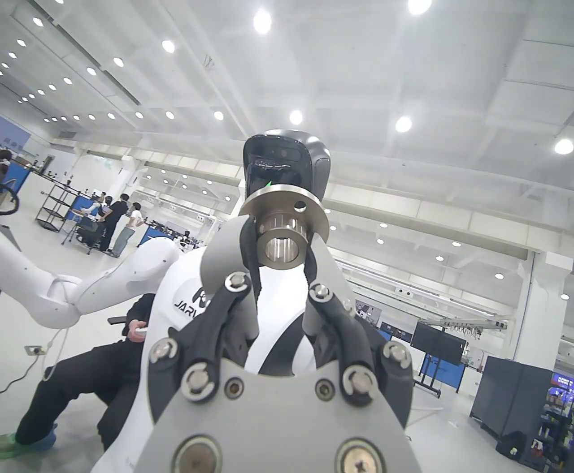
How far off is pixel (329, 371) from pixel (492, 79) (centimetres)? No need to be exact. 417 centimeters.
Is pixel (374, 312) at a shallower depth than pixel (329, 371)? No.
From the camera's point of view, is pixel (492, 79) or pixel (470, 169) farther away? Pixel (470, 169).
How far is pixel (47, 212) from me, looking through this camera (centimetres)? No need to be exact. 438 centimeters.
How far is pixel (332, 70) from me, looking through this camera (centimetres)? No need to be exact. 317 centimeters.
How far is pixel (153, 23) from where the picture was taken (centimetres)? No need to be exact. 343 centimeters.
